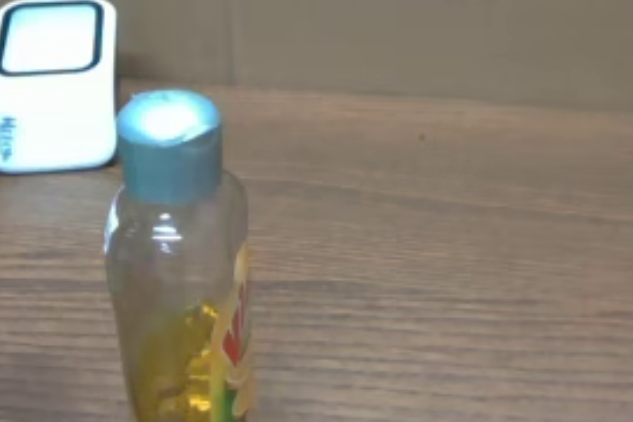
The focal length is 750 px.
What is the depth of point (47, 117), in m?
0.50
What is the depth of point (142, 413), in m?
0.25
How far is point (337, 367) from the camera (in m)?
0.35
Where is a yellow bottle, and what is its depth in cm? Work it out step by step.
Pixel: (179, 221)
Opposite edges: (117, 318), (246, 310)
Size in pixels = sqrt((246 - 117)**2 + (318 - 310)**2) = 129 px
Real size ~ 4.1 cm
Distance from the camera = focal length * real size / size in pixels = 750 * 4.1 / 129 = 23.8 cm
